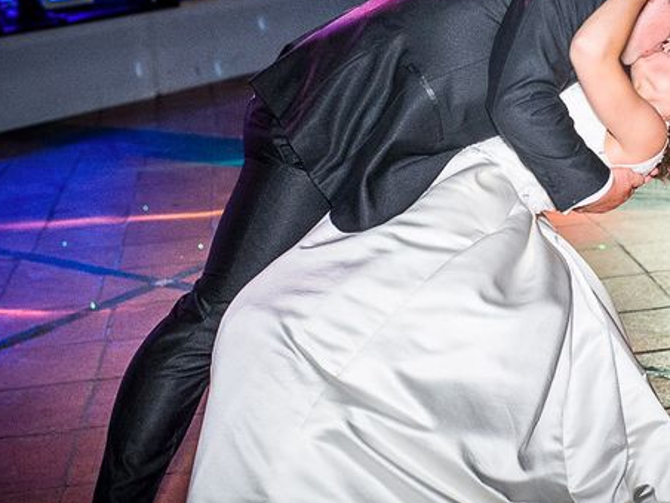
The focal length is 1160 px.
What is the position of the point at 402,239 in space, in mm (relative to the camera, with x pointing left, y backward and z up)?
(-142, -2440, 25)

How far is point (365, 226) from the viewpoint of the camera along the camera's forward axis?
2.43 meters

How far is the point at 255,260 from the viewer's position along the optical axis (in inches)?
97.7

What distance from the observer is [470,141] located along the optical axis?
2.52 meters

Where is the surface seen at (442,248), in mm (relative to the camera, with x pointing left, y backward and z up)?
(-225, -2423, 6)

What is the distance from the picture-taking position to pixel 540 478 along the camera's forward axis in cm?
244

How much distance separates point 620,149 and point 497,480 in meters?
0.78

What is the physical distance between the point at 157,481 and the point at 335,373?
1.75 ft

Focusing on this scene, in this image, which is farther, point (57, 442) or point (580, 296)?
point (57, 442)

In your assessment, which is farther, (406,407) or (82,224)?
(82,224)

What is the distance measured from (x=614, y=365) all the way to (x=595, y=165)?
45 centimetres

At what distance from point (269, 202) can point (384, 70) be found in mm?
374

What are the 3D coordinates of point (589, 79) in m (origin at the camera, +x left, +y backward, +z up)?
(-0.52, -2.34, 0.35)

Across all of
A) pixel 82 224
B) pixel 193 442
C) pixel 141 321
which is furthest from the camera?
pixel 82 224

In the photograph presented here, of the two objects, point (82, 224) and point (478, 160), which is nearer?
point (478, 160)

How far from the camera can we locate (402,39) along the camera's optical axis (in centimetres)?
239

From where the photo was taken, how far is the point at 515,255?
8.04 ft

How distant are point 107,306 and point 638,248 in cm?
213

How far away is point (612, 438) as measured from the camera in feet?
8.21

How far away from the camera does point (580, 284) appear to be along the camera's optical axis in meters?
2.58

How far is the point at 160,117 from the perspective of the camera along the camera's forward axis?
8.45 meters

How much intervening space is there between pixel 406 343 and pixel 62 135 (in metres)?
6.16

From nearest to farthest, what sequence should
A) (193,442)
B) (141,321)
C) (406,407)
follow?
(406,407), (193,442), (141,321)
